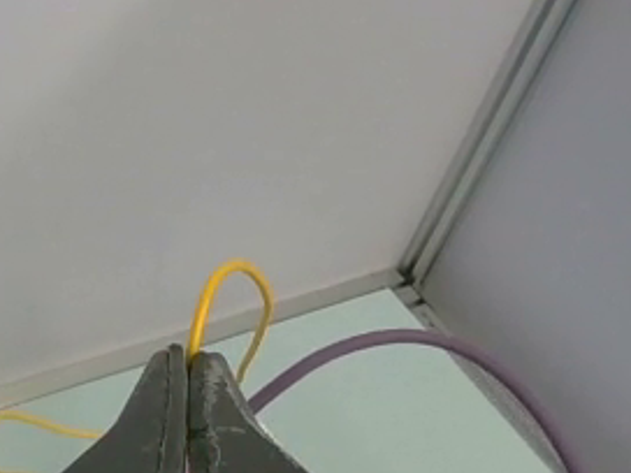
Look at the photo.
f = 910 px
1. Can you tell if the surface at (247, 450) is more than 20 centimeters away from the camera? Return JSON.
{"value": false}
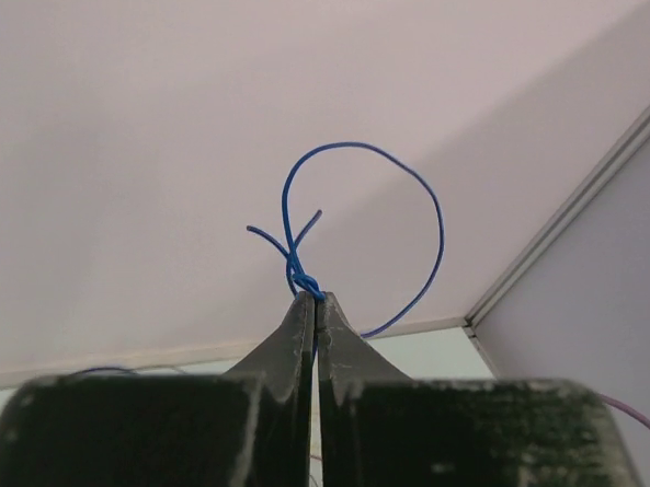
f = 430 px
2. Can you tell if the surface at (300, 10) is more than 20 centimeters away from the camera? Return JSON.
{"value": true}
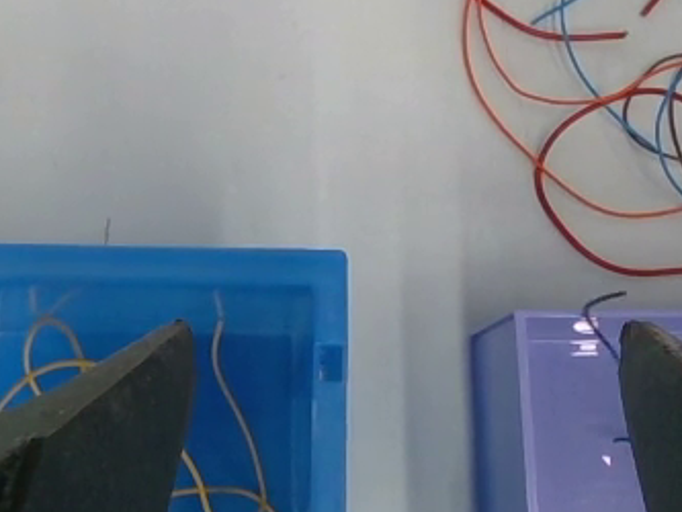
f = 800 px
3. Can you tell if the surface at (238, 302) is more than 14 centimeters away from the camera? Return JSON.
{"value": true}
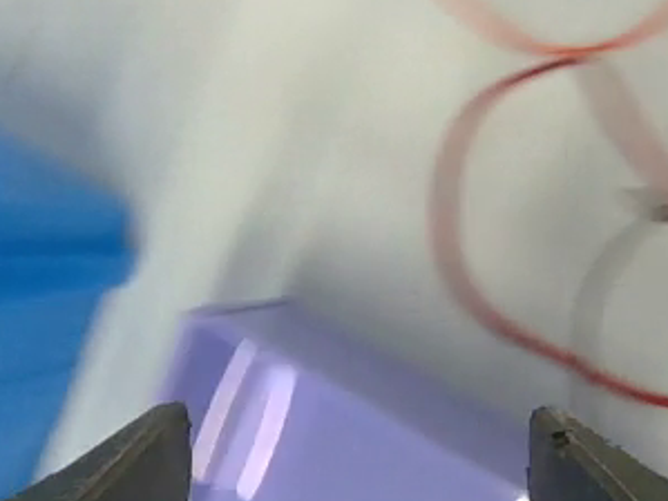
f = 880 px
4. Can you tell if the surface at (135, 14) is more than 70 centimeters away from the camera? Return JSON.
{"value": false}
